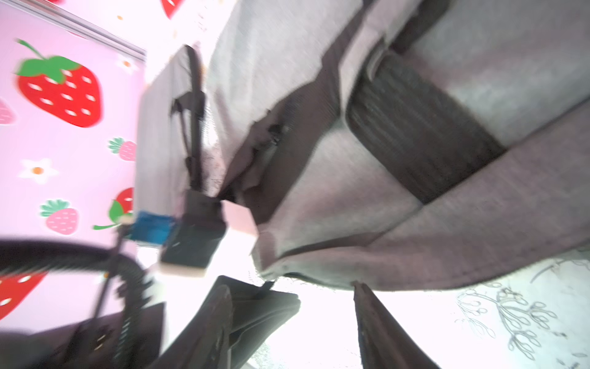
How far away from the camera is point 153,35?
0.679m

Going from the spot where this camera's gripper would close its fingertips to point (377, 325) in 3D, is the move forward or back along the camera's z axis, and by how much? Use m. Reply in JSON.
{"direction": "back", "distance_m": 0.022}

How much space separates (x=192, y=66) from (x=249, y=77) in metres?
0.209

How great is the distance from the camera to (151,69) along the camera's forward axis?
2.200 feet

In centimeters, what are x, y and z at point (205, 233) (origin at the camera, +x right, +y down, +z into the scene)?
(-4.7, 2.5, 11.2)

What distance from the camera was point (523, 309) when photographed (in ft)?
0.443

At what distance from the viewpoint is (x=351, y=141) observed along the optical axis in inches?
6.80

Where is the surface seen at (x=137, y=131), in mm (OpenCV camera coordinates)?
(-473, -149, 635)

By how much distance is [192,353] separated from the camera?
6.3 cm

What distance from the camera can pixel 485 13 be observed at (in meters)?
0.114

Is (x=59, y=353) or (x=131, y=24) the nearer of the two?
(x=59, y=353)

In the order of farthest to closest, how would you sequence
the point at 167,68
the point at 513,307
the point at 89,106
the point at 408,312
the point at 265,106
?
the point at 89,106 → the point at 167,68 → the point at 265,106 → the point at 408,312 → the point at 513,307

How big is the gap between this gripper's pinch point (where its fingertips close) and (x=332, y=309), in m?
0.150

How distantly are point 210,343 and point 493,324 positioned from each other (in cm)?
18.6

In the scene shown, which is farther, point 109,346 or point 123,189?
point 123,189

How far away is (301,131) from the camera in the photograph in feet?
0.684

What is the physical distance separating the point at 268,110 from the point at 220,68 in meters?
0.153

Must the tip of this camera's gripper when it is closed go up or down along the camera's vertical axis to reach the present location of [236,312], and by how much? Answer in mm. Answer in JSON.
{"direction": "down", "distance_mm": 38}

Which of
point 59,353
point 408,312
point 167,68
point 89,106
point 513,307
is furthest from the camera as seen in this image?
point 89,106

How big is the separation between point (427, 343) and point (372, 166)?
13.9 cm

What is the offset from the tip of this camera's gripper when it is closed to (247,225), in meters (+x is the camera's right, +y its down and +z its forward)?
(-0.028, -0.026, 0.032)

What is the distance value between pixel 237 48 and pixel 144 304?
1.053 feet

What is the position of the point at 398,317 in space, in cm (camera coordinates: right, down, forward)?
(9.2, 10.8, 17.8)

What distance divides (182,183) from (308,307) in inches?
12.21

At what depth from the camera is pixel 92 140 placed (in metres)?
0.609

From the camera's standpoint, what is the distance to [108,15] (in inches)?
23.69

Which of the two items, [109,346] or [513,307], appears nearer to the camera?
[109,346]
